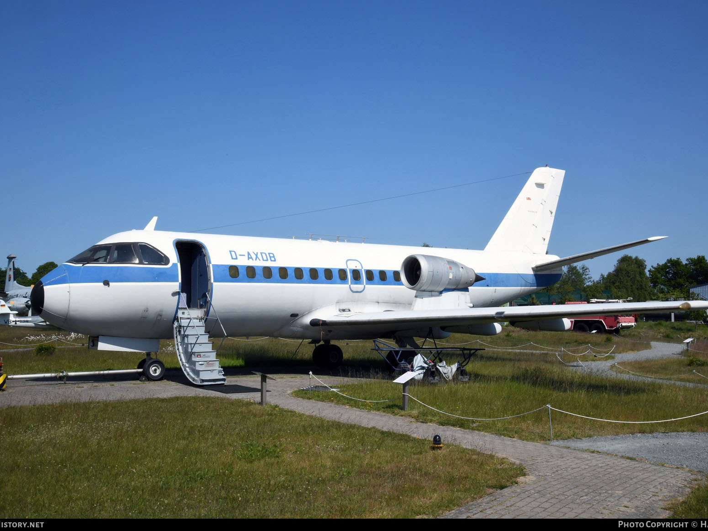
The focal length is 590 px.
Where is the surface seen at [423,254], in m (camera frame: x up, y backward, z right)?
(0.38, -20.67, 2.46)

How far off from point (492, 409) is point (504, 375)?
604cm

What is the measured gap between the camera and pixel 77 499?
6575mm

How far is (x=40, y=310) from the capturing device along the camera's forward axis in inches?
603

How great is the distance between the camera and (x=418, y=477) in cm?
755

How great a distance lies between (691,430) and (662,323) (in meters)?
49.1

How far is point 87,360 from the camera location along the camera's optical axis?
2238 cm

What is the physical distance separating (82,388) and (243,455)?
28.1ft

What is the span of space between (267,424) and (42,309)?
8.02 m

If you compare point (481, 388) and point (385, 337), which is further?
point (385, 337)

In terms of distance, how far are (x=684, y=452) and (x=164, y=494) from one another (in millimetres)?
8160

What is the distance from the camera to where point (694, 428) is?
38.9 ft

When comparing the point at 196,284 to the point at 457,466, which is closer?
the point at 457,466

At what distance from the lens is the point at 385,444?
9421 millimetres

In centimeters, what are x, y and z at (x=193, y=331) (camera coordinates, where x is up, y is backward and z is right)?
(-182, -1621, -440)

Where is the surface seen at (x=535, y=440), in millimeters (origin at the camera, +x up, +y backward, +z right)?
(-3109, -10362, 3228)

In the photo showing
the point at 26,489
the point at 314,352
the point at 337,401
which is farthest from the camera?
the point at 314,352

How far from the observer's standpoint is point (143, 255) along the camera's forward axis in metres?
16.4

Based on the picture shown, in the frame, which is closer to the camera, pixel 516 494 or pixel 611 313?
pixel 516 494

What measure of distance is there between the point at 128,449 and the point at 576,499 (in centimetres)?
624

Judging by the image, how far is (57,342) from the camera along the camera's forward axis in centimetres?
3422

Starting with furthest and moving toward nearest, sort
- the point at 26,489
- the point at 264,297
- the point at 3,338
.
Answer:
the point at 3,338
the point at 264,297
the point at 26,489

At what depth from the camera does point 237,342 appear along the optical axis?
3497cm
